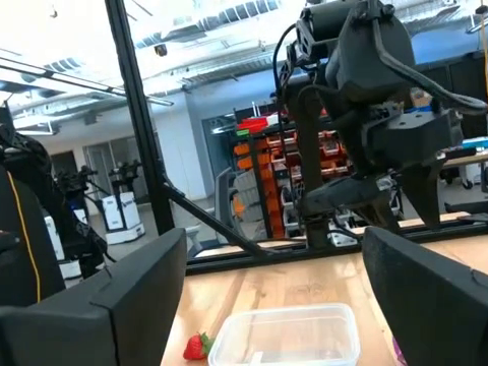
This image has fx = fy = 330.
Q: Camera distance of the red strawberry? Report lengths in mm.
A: 468 mm
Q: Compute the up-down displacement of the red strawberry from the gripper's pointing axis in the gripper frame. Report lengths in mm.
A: 323 mm down
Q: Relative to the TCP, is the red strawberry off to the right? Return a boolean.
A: false
